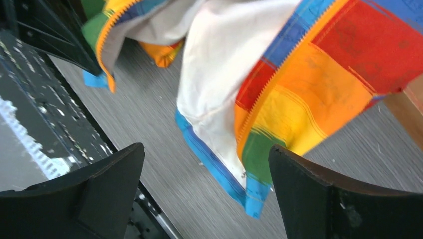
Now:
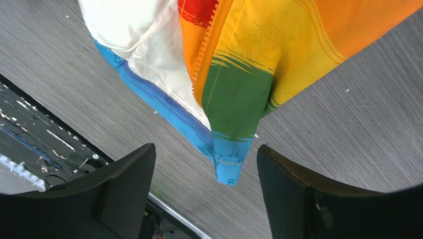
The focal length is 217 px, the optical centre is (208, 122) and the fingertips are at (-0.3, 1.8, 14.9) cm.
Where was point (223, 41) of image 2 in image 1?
[258, 120]
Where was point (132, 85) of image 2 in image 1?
[190, 142]
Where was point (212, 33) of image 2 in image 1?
[252, 115]
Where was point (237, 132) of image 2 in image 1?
[262, 177]
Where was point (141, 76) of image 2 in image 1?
[199, 137]
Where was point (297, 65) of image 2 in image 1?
[300, 138]
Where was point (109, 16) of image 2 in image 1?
[195, 99]
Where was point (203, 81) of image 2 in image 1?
[245, 140]
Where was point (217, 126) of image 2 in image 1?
[251, 169]
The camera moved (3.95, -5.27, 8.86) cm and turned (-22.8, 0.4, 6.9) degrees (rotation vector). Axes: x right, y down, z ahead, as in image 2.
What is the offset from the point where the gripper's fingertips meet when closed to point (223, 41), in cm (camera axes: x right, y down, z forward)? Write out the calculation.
In image 1: (258, 120)
Lens distortion: small
With the camera's turn undone = (258, 120) rotated by (22.8, -0.4, -6.9) degrees = (255, 22)
Disparity in x = 255 - 223 = 32 px
Pixels from centre = 255 - 208 = 47 px
Depth = (focal length * move right - pixels from centre * move ahead) / disparity = (217 * 3.95 - 47 * 8.86) / 32 = (857.15 - 416.42) / 32 = 440.73 / 32 = 13.8 cm
Right of the camera = (x - centre x) * depth / focal length = (223 - 208) * 13.8 / 217 = 1.0 cm
Down from the camera = (y - centre y) * depth / focal length = (41 - 122) * 13.8 / 217 = -5.2 cm
Offset = (right, down, depth) - fingertips = (1.0, -5.2, 13.8) - (-0.3, 1.8, 14.9) = (1.3, -7.0, -1.1) cm
Between the fingers? no
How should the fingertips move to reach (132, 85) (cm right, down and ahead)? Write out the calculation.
In image 1: (190, 142)
Lens distortion: small
With the camera's turn undone = (190, 142) rotated by (22.8, -0.4, -6.9) degrees = (185, 56)
Disparity in x = 185 - 132 = 53 px
Pixels from centre = 185 - 208 = -23 px
Depth = (focal length * move right - pixels from centre * move ahead) / disparity = (217 * 3.95 - (-23) * 8.86) / 53 = (857.15 - (-203.78)) / 53 = 1060.93 / 53 = 20.0 cm
Right of the camera = (x - centre x) * depth / focal length = (132 - 208) * 20.0 / 217 = -7.0 cm
Down from the camera = (y - centre y) * depth / focal length = (85 - 122) * 20.0 / 217 = -3.4 cm
Offset = (right, down, depth) - fingertips = (-7.0, -3.4, 20.0) - (-0.3, 1.8, 14.9) = (-6.7, -5.2, 5.1) cm
Between the fingers? no
